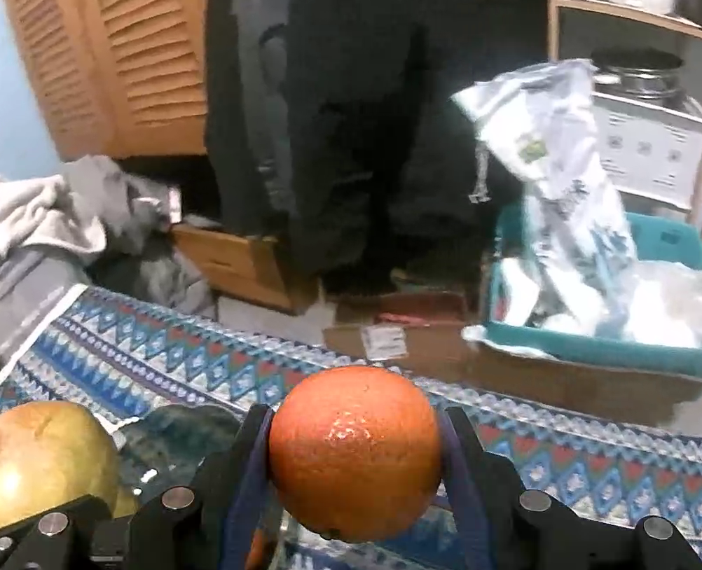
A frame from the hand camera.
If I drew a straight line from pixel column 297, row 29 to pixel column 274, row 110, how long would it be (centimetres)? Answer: 12.4 cm
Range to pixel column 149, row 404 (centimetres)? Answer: 45.9 cm
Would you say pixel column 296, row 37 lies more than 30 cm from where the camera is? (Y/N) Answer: Y
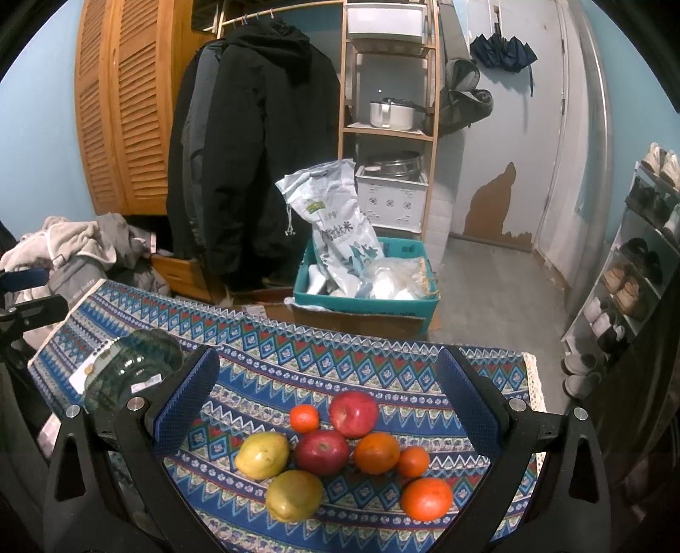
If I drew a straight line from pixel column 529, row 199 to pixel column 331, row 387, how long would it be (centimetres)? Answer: 171.2 cm
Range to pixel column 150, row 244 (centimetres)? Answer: 99.0 cm
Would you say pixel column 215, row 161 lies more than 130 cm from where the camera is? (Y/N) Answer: N
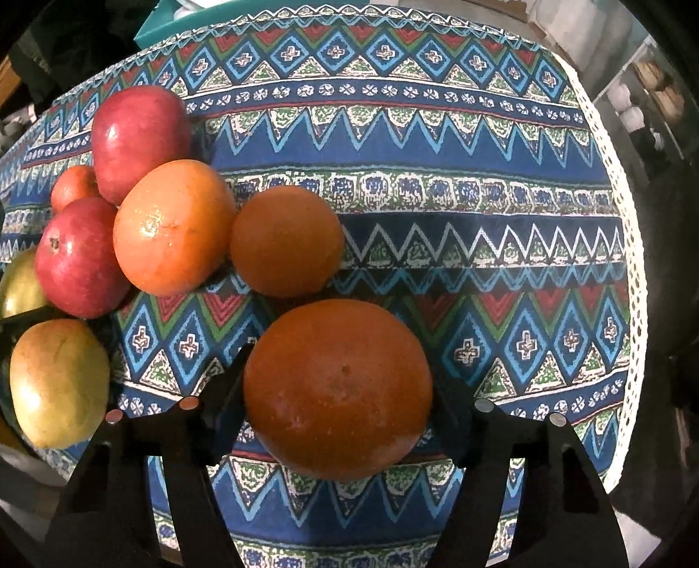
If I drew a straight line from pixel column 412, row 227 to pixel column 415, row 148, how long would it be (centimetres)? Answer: 5.1 cm
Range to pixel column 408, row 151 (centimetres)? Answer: 14.4 cm
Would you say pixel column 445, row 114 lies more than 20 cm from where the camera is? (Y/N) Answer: N
